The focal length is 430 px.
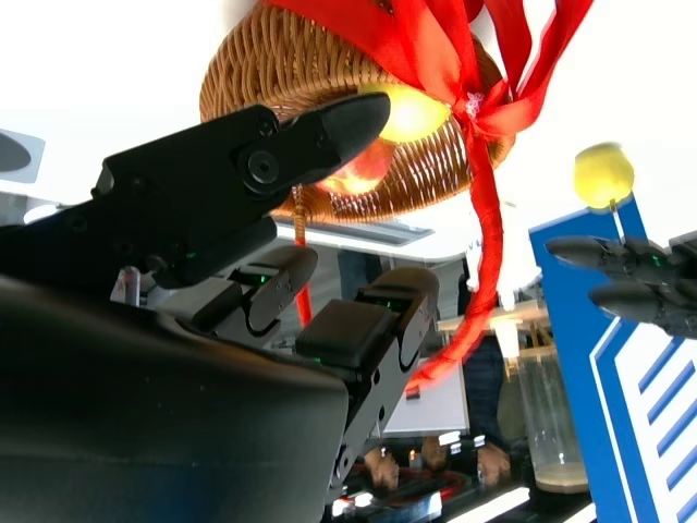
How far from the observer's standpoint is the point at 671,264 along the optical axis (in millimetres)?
299

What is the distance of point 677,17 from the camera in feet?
0.979

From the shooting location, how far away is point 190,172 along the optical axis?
79 mm

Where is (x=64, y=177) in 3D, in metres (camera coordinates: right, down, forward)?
(-0.262, -0.080, 0.388)

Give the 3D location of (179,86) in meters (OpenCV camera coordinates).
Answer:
(-0.120, -0.124, 0.296)

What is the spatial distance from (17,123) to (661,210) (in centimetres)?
120.8

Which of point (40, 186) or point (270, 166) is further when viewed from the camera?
point (40, 186)

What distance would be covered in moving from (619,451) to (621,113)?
91.8 cm

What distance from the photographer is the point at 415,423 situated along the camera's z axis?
166.2cm

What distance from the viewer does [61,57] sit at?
0.260 metres

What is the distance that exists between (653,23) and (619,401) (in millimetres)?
971

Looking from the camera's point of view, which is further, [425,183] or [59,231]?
[425,183]

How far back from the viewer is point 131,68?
0.275 metres

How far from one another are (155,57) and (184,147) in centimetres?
23.7

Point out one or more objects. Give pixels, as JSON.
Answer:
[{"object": "basket", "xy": [272, 77]}]

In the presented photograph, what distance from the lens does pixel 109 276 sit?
70 mm

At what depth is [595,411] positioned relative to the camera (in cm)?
105.8

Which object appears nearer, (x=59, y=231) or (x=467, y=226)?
(x=59, y=231)
